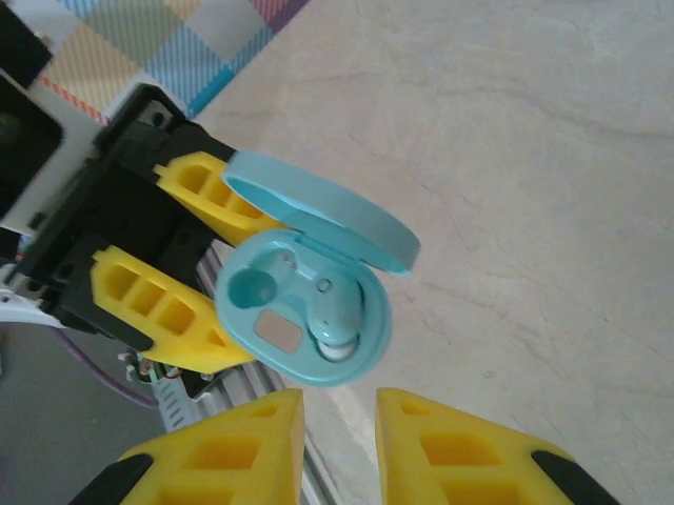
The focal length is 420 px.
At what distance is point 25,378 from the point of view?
599 millimetres

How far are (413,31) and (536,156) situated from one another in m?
0.218

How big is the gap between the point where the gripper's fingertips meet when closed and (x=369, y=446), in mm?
289

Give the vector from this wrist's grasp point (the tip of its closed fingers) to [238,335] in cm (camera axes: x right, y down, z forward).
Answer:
(-3.0, -1.0, 3.4)

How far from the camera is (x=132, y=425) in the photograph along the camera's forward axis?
484 mm

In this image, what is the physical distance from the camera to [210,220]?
15.5cm

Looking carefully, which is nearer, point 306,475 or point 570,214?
point 570,214

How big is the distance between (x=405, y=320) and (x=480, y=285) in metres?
0.071

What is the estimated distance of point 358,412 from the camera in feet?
1.192

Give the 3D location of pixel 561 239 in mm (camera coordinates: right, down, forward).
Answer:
(185, -12, 331)

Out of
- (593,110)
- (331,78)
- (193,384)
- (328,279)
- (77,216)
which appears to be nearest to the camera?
(328,279)

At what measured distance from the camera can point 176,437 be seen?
6.9cm

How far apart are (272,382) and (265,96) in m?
0.366

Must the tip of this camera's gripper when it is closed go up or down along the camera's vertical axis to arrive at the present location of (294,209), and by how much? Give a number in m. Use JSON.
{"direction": "up", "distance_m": 0.049}

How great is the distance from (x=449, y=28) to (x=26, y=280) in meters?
0.458

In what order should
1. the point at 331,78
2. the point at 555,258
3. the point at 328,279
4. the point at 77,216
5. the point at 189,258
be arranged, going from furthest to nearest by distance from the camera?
the point at 331,78, the point at 555,258, the point at 189,258, the point at 77,216, the point at 328,279

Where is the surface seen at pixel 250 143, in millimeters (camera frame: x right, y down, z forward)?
(-106, -143, 535)

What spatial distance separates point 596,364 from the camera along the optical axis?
295mm

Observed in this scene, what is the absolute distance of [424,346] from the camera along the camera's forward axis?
355 millimetres

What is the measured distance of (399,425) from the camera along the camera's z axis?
0.236 feet

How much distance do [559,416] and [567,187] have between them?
181 mm

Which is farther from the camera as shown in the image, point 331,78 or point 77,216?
point 331,78

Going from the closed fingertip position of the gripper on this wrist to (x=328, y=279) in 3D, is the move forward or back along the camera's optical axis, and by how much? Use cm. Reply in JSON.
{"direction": "forward", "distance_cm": 2.9}

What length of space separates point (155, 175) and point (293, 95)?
41.7cm

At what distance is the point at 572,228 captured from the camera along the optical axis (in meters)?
0.330

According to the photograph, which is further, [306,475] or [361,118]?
[361,118]

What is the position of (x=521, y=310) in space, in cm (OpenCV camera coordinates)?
(15.1, 4.5, 32.9)
